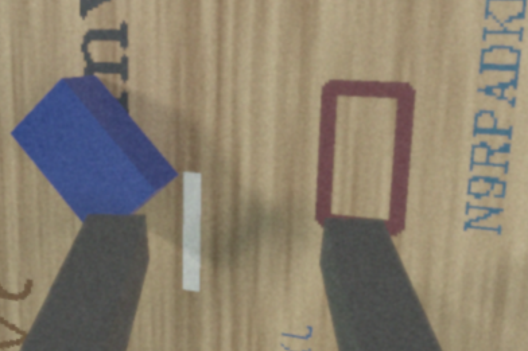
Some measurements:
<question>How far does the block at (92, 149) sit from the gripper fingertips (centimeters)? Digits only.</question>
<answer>3.9</answer>
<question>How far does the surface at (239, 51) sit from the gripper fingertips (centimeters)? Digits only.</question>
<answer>4.3</answer>
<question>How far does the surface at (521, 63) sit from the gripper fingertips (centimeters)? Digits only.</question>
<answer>6.9</answer>
